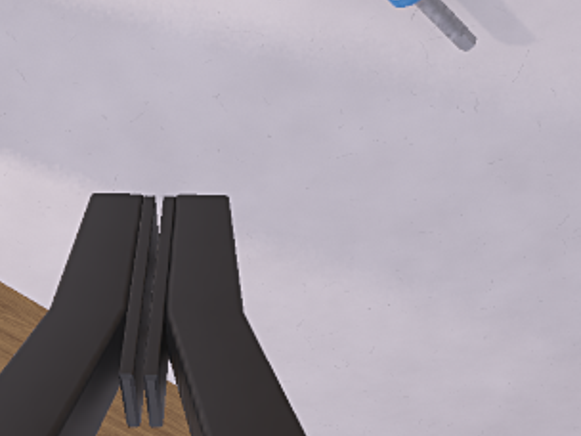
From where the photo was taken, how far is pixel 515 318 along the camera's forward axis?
584 millimetres

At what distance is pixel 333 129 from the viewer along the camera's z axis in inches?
16.55

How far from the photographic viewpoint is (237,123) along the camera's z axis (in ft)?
1.353

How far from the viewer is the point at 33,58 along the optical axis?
0.368 m

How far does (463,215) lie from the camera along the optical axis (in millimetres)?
486

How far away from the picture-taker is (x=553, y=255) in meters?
0.524
